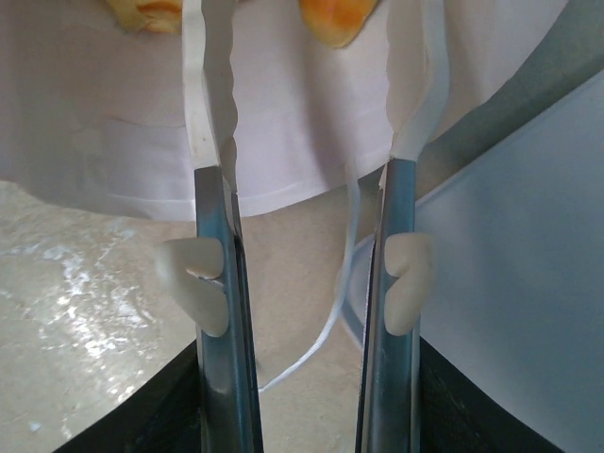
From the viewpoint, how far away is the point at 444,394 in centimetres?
6.9

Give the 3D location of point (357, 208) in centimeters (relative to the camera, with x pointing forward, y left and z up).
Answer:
(21.5, -3.2, 0.9)

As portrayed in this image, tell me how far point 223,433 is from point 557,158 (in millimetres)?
248

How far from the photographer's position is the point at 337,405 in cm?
20.4

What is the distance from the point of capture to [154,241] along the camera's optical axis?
0.204 metres

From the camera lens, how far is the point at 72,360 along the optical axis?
0.638 feet

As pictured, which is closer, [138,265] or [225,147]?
[225,147]

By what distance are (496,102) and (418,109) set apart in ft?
0.596

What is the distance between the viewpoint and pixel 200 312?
0.075 meters

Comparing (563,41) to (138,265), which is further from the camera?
(563,41)

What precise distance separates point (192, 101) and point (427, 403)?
8.5cm

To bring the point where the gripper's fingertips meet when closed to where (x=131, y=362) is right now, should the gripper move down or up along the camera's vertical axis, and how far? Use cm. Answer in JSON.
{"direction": "down", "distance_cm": 4.2}

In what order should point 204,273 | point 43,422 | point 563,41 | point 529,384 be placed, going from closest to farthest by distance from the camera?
point 204,273
point 43,422
point 529,384
point 563,41

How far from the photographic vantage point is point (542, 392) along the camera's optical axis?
21.5 centimetres

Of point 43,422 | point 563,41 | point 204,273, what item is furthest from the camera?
point 563,41

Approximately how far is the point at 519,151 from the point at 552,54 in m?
0.073

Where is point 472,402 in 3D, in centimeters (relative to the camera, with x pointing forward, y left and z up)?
(6.2, -2.9, -3.0)

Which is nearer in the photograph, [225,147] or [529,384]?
[225,147]

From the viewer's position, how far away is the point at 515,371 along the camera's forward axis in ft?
0.704

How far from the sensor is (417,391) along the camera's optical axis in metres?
0.075

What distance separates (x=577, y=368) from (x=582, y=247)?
0.072 m

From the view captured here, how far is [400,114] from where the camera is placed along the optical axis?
8.8 centimetres

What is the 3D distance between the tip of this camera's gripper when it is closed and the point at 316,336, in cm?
11.6

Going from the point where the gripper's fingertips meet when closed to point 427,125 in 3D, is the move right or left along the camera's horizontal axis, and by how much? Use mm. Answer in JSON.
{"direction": "right", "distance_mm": 27}

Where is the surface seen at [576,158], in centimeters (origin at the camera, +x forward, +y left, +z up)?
(23.0, -17.2, 4.2)

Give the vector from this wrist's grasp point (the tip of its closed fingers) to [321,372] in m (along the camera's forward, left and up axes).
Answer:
(0.110, -0.009, -0.050)

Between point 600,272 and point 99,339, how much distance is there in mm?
296
